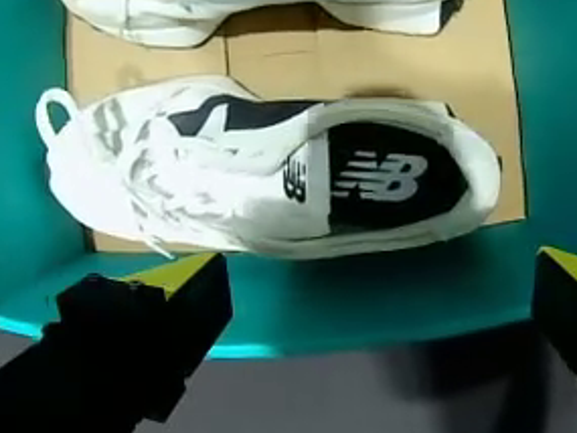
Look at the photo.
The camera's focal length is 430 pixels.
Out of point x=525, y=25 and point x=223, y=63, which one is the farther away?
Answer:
point x=223, y=63
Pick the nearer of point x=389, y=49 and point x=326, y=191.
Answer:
point x=326, y=191
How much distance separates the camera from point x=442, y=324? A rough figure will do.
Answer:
about 18 centimetres
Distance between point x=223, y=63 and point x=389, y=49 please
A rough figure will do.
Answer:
about 12 centimetres
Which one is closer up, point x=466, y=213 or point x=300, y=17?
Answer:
point x=466, y=213
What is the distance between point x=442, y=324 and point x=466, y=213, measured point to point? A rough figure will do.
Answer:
about 5 centimetres
